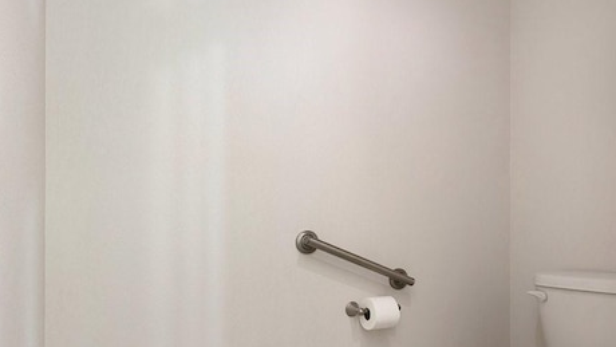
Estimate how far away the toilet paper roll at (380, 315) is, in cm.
150.8
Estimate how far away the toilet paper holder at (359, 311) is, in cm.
154.8
